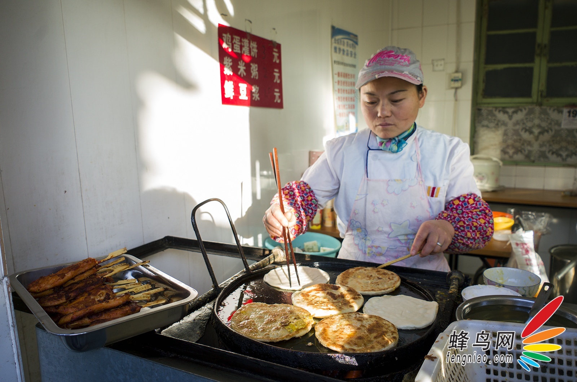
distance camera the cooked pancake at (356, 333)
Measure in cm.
108.2
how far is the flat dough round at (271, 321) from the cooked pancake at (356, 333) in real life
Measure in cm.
19.2
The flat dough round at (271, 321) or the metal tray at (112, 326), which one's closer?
metal tray
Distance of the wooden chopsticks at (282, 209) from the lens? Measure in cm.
134.7
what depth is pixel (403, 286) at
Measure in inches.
52.4
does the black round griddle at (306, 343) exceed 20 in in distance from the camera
Yep
